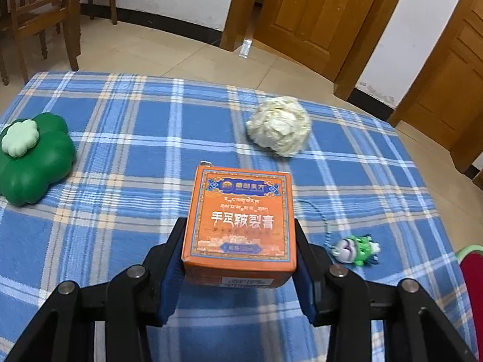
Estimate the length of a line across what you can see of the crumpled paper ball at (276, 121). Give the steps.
Actual span ≈ 6.0 cm
Opposite edges: (256, 107), (305, 143)
Span in pixels = √((305 - 256)² + (143 - 107)²) = 61 px
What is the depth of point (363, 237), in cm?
18.4
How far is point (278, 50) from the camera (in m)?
1.859
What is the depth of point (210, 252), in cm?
9.0
